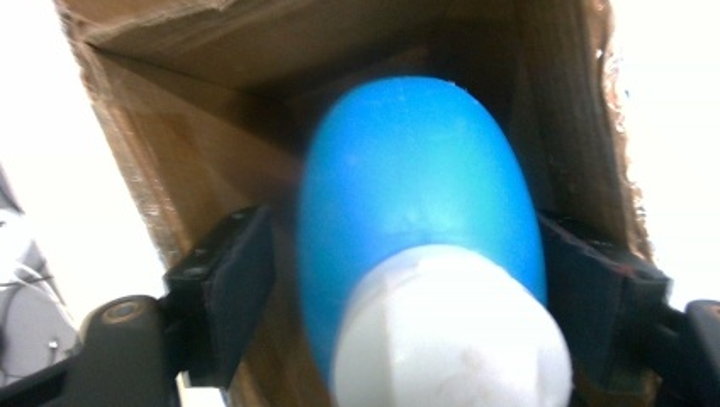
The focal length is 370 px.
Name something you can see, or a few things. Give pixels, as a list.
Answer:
- box [170,128]
- blue bottle [416,185]
- white cap [450,331]

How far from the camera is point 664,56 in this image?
0.221m

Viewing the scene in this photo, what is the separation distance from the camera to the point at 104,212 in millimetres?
269

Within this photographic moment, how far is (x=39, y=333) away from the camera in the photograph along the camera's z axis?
1034 mm

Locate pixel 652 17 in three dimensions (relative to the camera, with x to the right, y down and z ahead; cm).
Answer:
(17.4, -11.1, 21.8)

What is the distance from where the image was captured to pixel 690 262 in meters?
0.252

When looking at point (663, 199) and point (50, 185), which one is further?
point (50, 185)

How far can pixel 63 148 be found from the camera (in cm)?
26.3

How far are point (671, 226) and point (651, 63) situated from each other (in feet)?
0.358

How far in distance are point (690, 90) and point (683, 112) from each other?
0.043 feet

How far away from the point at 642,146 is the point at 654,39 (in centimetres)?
6.4

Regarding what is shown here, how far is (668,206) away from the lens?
0.243 m

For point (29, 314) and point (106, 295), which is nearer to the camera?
point (106, 295)

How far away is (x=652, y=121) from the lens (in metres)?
0.230

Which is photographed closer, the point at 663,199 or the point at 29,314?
the point at 663,199

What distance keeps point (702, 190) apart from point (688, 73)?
77mm

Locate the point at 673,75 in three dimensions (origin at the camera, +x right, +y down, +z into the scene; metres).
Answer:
(0.191, -0.079, 0.223)

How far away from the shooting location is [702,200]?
24.3 centimetres
